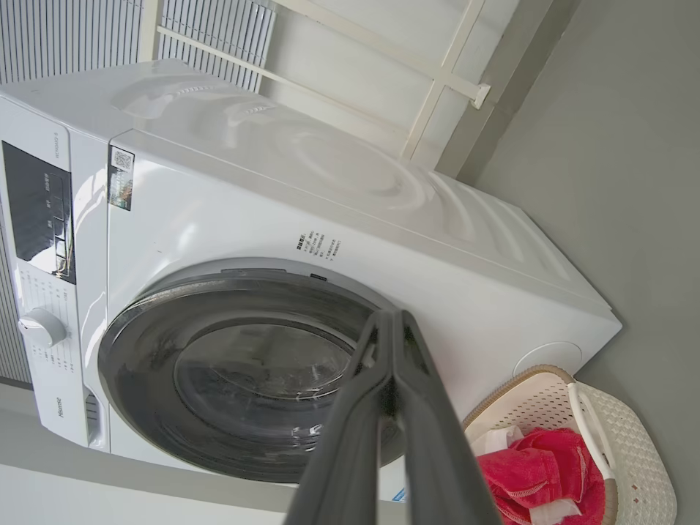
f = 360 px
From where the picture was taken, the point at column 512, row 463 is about 0.431 m away.
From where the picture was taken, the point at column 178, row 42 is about 1.169 m away.
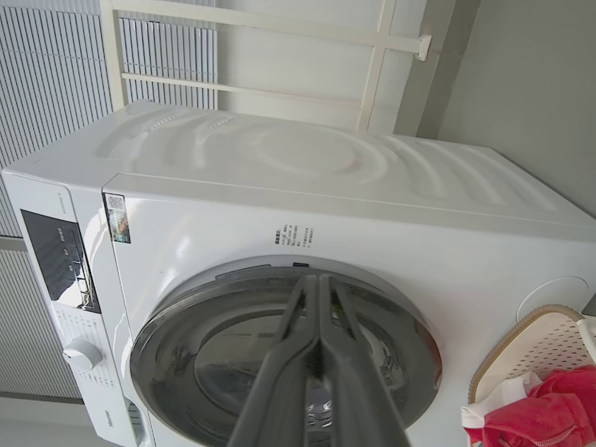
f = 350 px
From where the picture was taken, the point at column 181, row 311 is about 0.436 m away.
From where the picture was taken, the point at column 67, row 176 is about 0.418 m away.
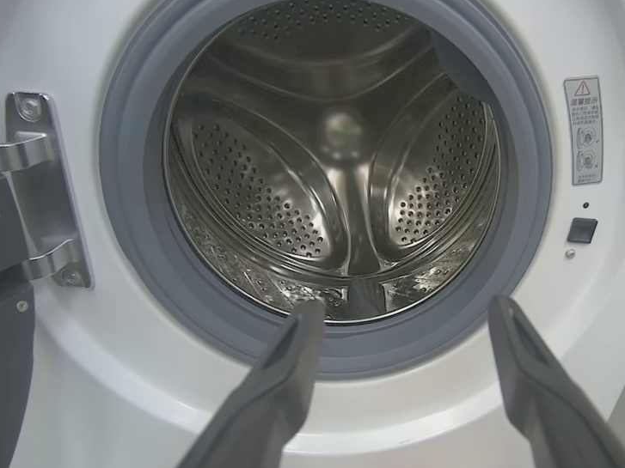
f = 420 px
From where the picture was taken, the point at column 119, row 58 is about 0.292 m away.
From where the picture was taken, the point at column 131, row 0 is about 0.275 m away.
